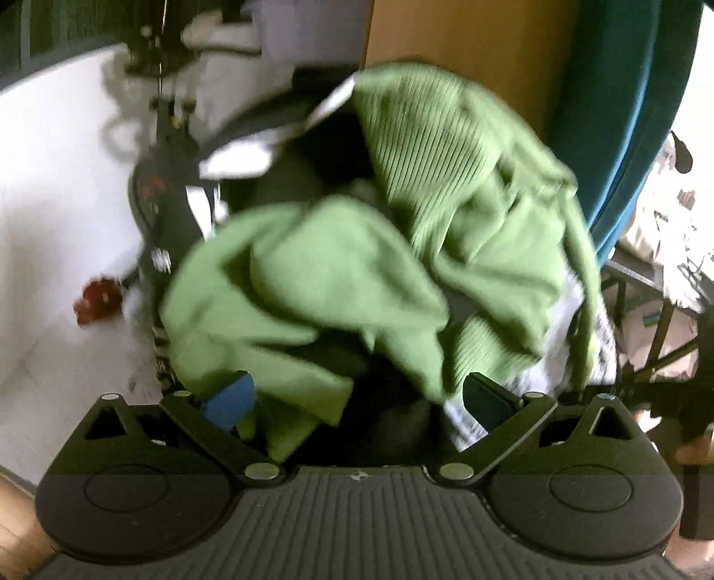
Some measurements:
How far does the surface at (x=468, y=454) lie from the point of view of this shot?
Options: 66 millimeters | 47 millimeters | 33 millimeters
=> 66 millimeters
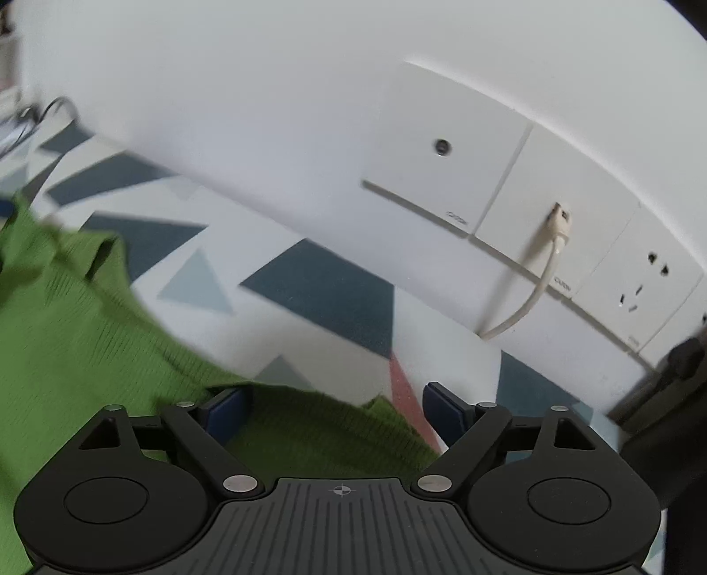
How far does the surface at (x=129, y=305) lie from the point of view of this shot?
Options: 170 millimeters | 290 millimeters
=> 170 millimeters
